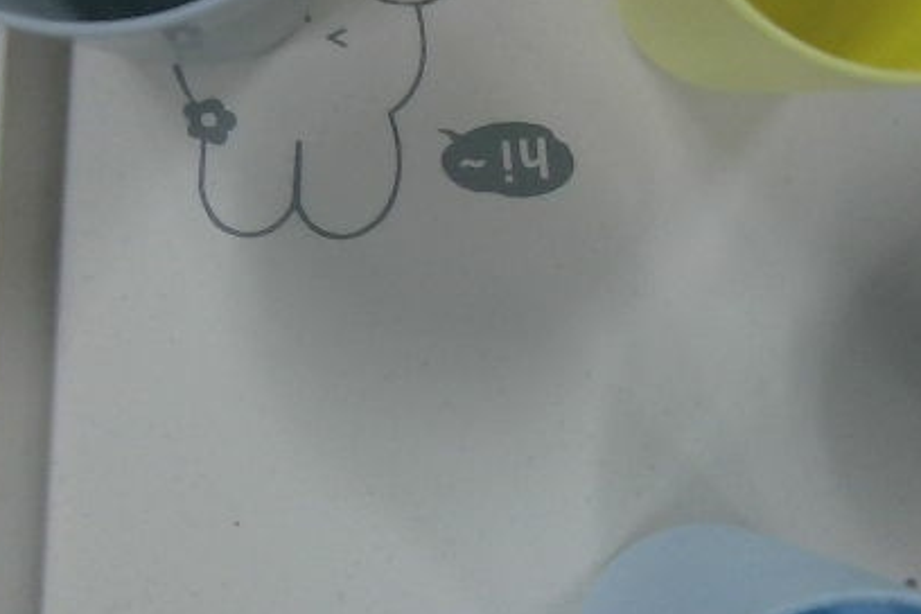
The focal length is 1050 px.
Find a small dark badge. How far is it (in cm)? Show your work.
Position in the image: (502, 159)
Opposite edges: (443, 160), (572, 160)
Size in the image = 572 - 443 = 129 px
Actual size: about 2.8 cm
Depth = focal length * actual size / size in the image = 1050 * 2.8 / 129 = 22.8 cm
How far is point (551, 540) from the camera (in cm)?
22.5
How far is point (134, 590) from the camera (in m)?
0.218
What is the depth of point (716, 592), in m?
0.179
